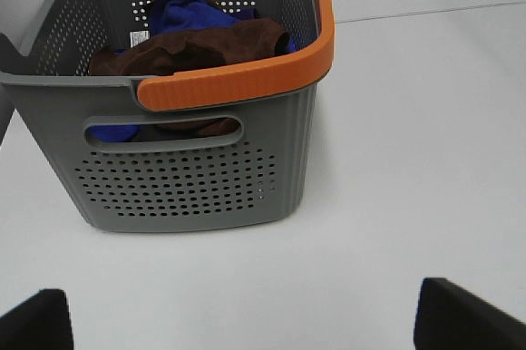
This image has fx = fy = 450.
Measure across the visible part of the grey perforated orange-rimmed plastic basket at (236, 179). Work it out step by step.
Physical size ≈ 22.1 cm
Edges: (22, 116), (311, 116)
Size in pixels = 311 − 22 = 289 px
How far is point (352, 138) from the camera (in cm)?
53.0
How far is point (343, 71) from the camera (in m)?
0.621
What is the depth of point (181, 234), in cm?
45.2
